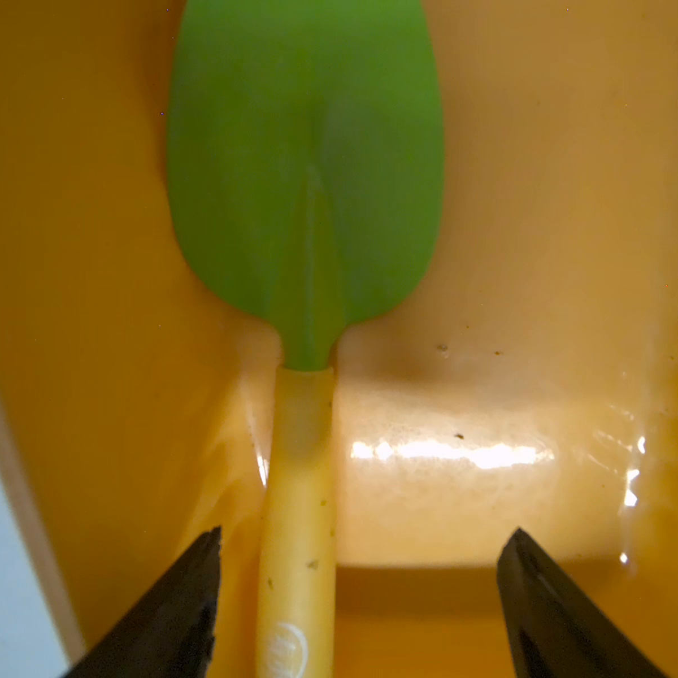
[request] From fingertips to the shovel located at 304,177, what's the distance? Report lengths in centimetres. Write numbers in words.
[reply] Nine centimetres
